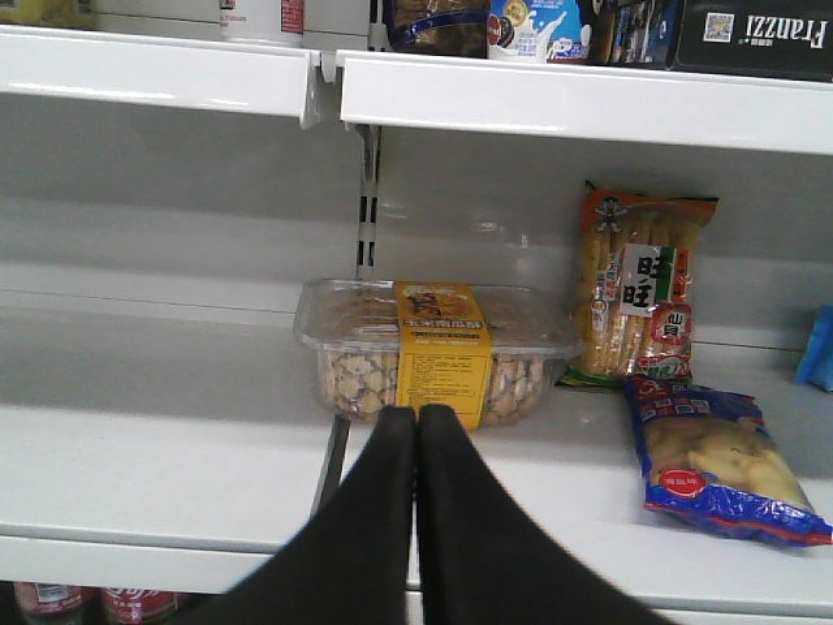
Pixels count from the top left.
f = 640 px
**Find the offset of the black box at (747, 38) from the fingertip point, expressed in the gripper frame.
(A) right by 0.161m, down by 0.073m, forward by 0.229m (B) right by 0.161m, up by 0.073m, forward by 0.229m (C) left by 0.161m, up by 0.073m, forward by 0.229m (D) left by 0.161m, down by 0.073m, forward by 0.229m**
(B)

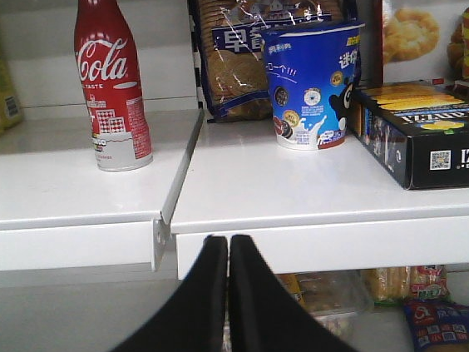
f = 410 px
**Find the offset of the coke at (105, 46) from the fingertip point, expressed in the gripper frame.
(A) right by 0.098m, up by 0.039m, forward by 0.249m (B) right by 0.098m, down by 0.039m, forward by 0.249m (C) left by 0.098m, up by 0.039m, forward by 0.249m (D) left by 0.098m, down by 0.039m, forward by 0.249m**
(C)

